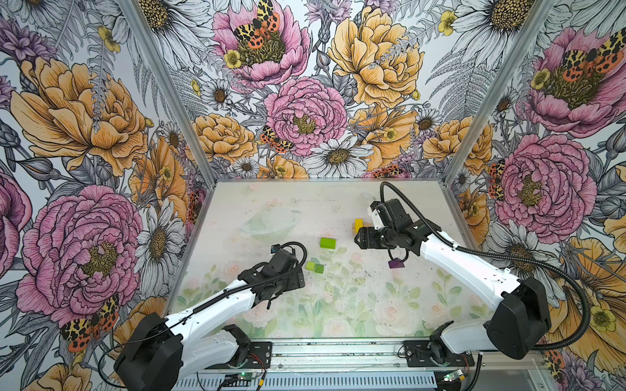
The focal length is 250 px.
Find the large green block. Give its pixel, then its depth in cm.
(326, 243), 101.7 cm
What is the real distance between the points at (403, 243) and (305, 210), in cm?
59.0
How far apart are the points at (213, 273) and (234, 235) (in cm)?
17.4
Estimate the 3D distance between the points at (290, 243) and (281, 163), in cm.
54.0
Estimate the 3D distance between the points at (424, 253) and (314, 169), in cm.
77.2
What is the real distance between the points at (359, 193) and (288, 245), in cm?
55.3
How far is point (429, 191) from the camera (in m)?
1.21
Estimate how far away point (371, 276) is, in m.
0.92
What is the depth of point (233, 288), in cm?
55.9
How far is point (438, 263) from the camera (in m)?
0.55
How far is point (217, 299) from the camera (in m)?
0.51
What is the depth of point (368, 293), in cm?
88.1
